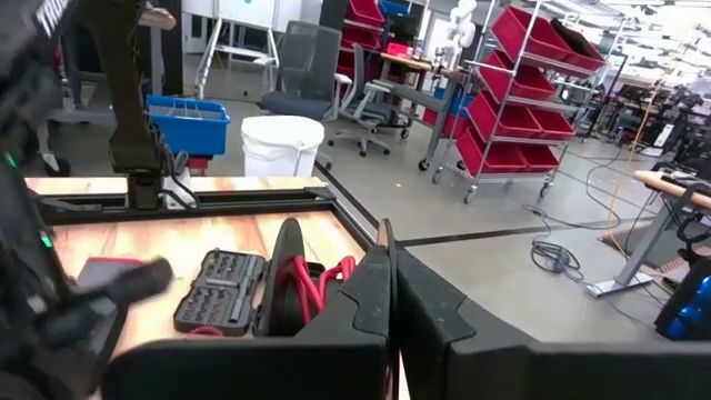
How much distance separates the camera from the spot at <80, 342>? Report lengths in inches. Its depth is about 9.4 in.
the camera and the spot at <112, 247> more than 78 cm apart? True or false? False
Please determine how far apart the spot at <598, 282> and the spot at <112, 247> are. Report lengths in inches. Close to 108.0 in.
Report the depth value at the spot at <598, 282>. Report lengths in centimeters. Approximately 238.2 cm.
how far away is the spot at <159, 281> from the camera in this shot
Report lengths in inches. The depth is 9.9 in.
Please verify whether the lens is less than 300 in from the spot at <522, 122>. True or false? True
